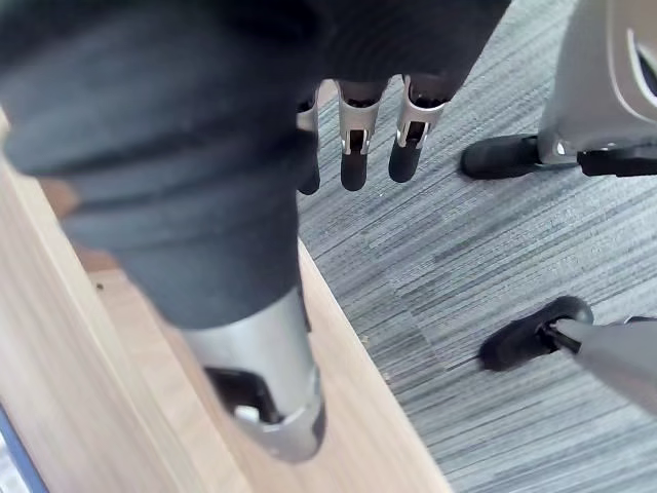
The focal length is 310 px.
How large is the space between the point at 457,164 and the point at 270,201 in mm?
581

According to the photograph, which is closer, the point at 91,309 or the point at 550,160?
the point at 91,309

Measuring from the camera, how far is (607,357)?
371mm

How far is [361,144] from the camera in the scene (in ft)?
0.473

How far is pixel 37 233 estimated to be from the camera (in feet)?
0.679

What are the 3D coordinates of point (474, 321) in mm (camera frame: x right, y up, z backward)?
(283, -113, -557)

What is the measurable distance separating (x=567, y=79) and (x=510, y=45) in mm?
347

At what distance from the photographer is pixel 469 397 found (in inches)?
22.51

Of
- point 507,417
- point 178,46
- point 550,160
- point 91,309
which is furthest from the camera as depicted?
point 507,417

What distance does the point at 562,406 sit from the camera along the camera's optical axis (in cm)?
53.2

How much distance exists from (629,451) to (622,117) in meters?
0.620

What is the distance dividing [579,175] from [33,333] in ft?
2.317

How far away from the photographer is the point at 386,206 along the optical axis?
0.578m

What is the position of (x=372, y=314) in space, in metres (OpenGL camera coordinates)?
(0.106, -0.109, -0.607)

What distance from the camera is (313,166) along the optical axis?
5.5 cm

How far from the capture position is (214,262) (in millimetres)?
40

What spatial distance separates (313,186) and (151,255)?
122 mm

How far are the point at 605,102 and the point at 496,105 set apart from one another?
1.172 feet

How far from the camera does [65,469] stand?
22.2 centimetres

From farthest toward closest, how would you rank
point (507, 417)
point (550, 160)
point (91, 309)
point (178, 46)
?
1. point (507, 417)
2. point (550, 160)
3. point (91, 309)
4. point (178, 46)

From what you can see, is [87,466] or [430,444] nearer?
[87,466]

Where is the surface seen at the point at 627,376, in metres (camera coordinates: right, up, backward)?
(0.340, -0.128, -0.331)

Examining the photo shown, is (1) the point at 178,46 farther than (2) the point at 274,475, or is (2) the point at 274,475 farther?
(2) the point at 274,475
